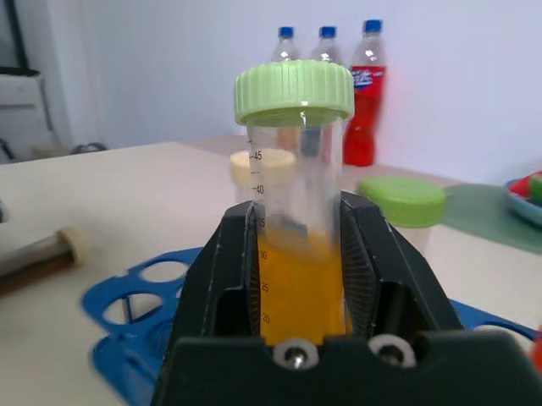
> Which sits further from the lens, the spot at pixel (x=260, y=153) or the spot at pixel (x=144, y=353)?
Comparing how far the spot at pixel (x=144, y=353) and the spot at pixel (x=260, y=153) are from the camera, the farther is the spot at pixel (x=144, y=353).
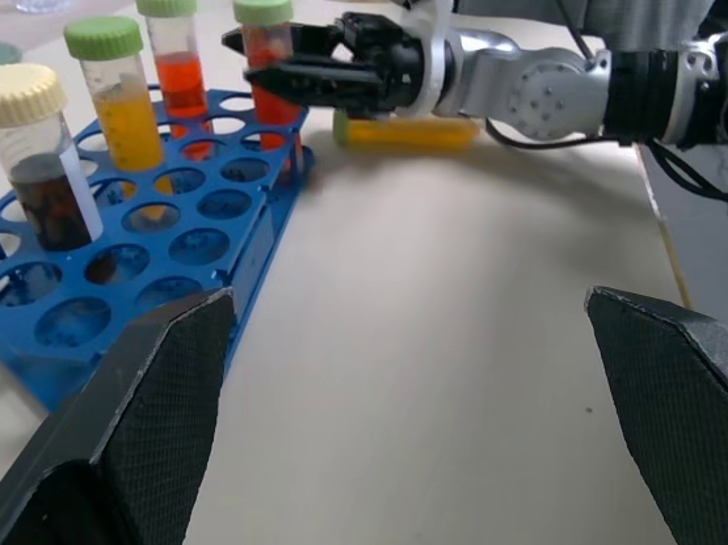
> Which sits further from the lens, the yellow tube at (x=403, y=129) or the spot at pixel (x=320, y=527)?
Comparing how far the spot at pixel (x=320, y=527) and the yellow tube at (x=403, y=129) are from the camera, the farther is the yellow tube at (x=403, y=129).
